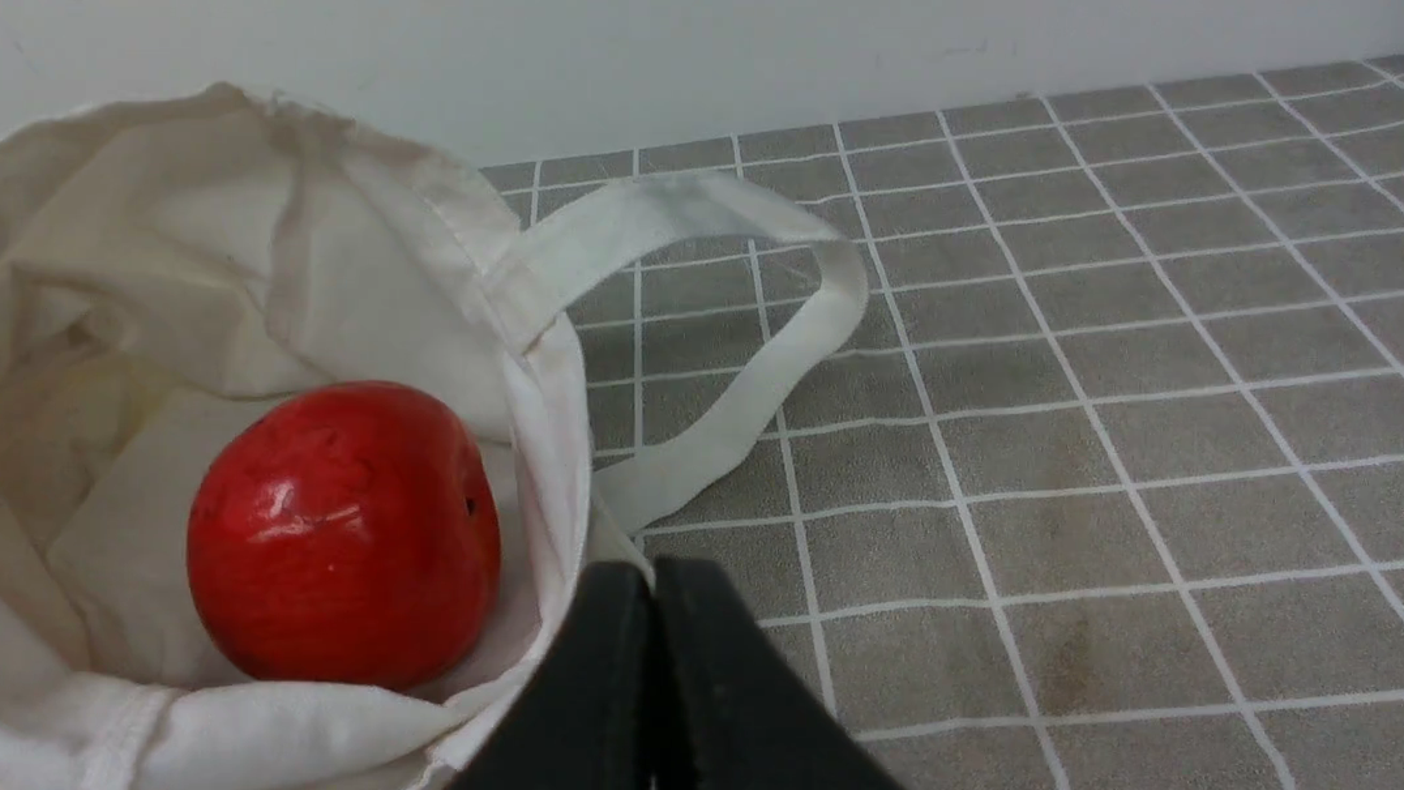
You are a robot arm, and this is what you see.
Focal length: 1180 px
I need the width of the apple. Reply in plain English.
I'd estimate 3.1 inches.
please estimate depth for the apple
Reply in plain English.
11.0 inches from the camera.
